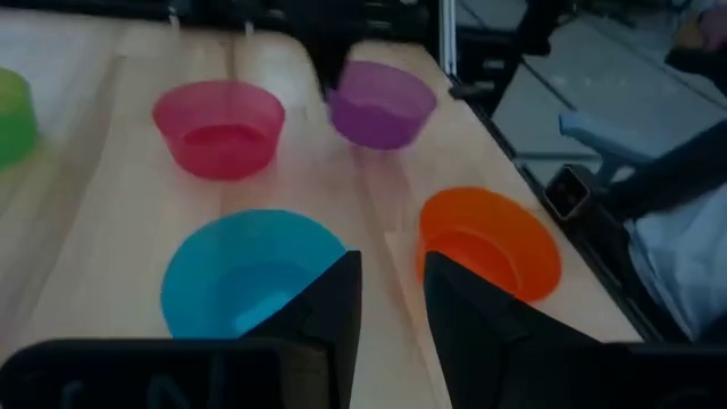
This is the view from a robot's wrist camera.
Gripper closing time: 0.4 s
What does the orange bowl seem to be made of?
It seems to be made of plastic.
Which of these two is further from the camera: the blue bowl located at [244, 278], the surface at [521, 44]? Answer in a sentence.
The surface at [521, 44] is farther.
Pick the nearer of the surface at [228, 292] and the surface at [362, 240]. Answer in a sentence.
That's the surface at [228, 292].
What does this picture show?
Several colorful bowls sit on a pale wooden table, seen past a dark gripper, with dark equipment around the table's edges.
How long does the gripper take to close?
0.4 s
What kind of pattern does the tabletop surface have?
Light wood grain
